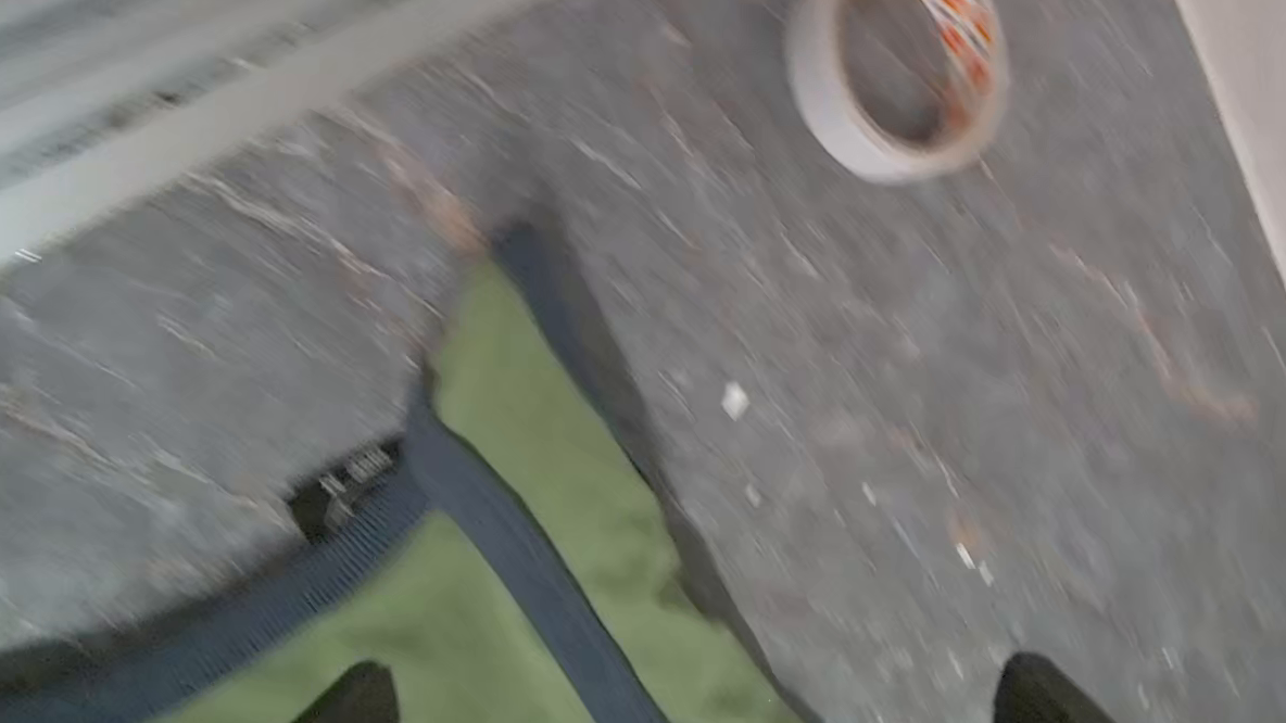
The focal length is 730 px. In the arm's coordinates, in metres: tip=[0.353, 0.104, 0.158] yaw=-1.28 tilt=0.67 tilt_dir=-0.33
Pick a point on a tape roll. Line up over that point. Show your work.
Tape roll: pixel (811, 47)
Going straight down, the gripper lands at: (488, 502)
Offset right in the picture ≈ 0.114 m
Offset up in the picture ≈ 0.151 m
Picture right, in the arm's axes = (cos(yaw), sin(yaw)) = (cos(-1.28), sin(-1.28)) = (0.287, -0.958)
Picture up, in the arm's axes = (-sin(yaw), cos(yaw)) = (0.958, 0.287)
Move = offset right * picture right + offset up * picture up = 0.114 * (0.287, -0.958) + 0.151 * (0.958, 0.287) = (0.177, -0.066) m
New position = tip + move = (0.353, 0.104) + (0.177, -0.066) = (0.530, 0.038) m
Length of the move = sqrt(0.177^2 + (-0.066)^2) = 0.189 m
Already lined up (within 0.02 m)? 0.189 >= 0.02, so no
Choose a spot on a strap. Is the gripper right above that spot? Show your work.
Strap: pixel (518, 408)
Going straight down, the gripper lands at: (488, 502)
Offset right in the picture ≈ 0.009 m
Offset up in the picture ≈ 0.027 m
Picture right, in the arm's axes = (cos(yaw), sin(yaw)) = (cos(-1.28), sin(-1.28)) = (0.287, -0.958)
Picture up, in the arm's axes = (-sin(yaw), cos(yaw)) = (0.958, 0.287)
Move = offset right * picture right + offset up * picture up = 0.009 * (0.287, -0.958) + 0.027 * (0.958, 0.287) = (0.028, -0.001) m
New position = tip + move = (0.353, 0.104) + (0.028, -0.001) = (0.381, 0.103) m
Length of the move = sqrt(0.028^2 + (-0.001)^2) = 0.028 m
Lined up (within 0.02 m)? 0.028 >= 0.02, so no
